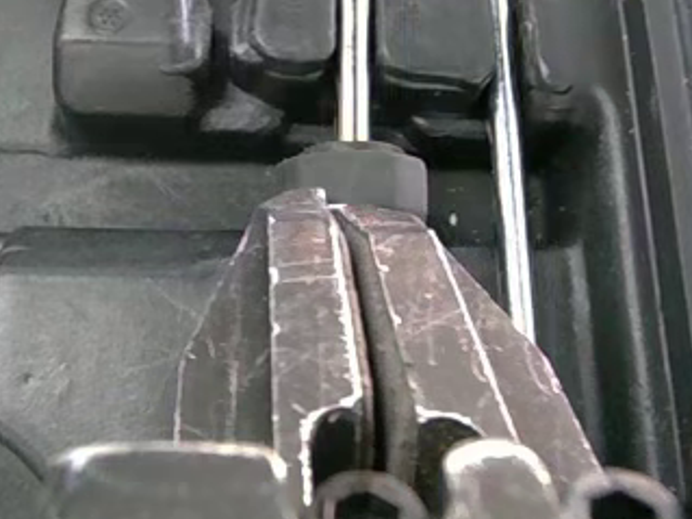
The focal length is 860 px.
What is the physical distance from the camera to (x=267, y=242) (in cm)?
8.4

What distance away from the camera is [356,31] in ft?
0.42

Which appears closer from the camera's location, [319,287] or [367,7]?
[319,287]

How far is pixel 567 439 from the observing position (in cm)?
6.5

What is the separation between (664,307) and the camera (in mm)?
122

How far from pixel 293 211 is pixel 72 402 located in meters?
0.04

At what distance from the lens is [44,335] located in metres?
0.11

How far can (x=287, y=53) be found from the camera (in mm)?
124

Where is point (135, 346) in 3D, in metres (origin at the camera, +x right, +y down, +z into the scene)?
(-0.027, 0.011, 0.110)

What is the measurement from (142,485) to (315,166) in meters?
0.06

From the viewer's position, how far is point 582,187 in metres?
0.13

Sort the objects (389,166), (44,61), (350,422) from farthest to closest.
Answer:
1. (44,61)
2. (389,166)
3. (350,422)

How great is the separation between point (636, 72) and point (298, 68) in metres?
0.05

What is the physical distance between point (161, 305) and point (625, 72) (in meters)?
0.08

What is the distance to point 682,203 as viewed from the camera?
0.12m

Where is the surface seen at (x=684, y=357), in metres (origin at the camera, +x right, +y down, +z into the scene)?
(0.044, 0.013, 0.117)

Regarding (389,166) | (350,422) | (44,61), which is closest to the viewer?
(350,422)

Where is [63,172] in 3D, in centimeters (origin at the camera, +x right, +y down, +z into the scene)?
(-4.5, -1.4, 13.3)

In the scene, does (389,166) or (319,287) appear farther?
(389,166)

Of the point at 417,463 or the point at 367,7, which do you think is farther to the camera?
the point at 367,7

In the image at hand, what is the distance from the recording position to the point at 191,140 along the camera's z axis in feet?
0.43

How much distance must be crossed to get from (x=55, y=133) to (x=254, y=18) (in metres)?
0.04
